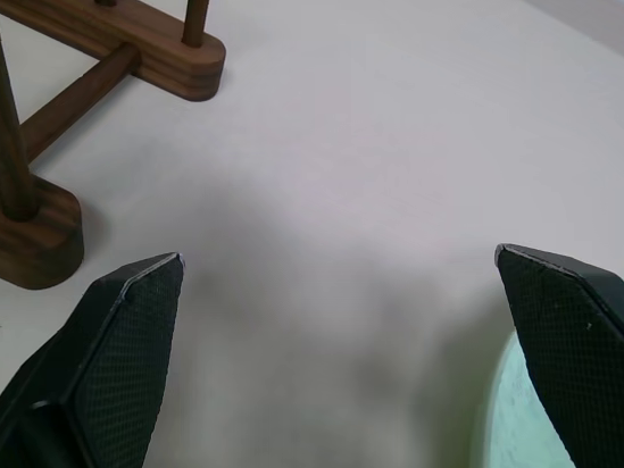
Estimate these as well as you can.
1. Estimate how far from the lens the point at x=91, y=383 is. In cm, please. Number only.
6.0
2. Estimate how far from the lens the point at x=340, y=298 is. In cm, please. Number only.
15.3
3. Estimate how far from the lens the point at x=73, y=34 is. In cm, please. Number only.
18.3
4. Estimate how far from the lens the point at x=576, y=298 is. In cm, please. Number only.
7.5
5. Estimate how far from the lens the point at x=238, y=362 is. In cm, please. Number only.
12.7
